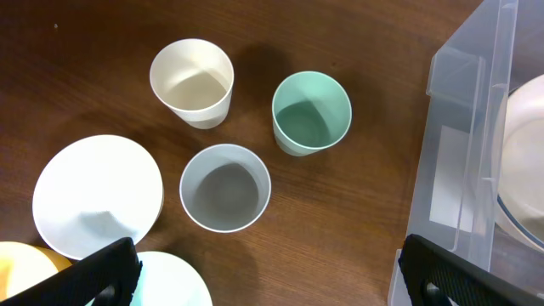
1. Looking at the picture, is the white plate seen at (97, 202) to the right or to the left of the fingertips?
left
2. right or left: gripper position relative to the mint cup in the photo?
left
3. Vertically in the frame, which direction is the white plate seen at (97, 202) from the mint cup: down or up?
down
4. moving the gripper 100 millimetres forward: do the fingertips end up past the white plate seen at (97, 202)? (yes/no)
no
